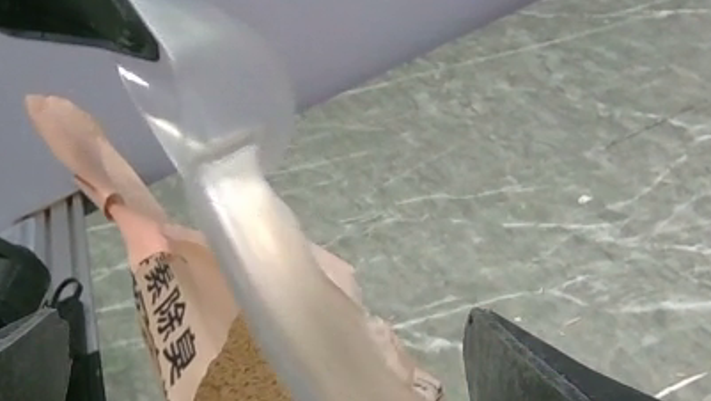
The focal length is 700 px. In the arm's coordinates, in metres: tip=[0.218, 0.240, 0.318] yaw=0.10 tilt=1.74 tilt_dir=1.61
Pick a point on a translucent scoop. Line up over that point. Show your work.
Translucent scoop: at (215, 102)
Going straight down, the gripper lands at: (298, 391)
Offset right in the image ≈ -0.012 m
Offset up in the image ≈ 0.075 m
Image right, in the arm's axes = (cos(yaw), sin(yaw)) = (cos(0.10), sin(0.10)) = (0.995, 0.100)
Image up, in the arm's axes = (-sin(yaw), cos(yaw)) = (-0.100, 0.995)
Move = offset right * image right + offset up * image up = -0.012 * (0.995, 0.100) + 0.075 * (-0.100, 0.995) = (-0.019, 0.073) m
New position = tip + move = (0.218, 0.240) + (-0.019, 0.073) = (0.199, 0.313) m
Distance to move = sqrt((-0.019)^2 + 0.073^2) = 0.075 m
Lined up before moving (within 0.02 m)? 0.075 >= 0.02, so no
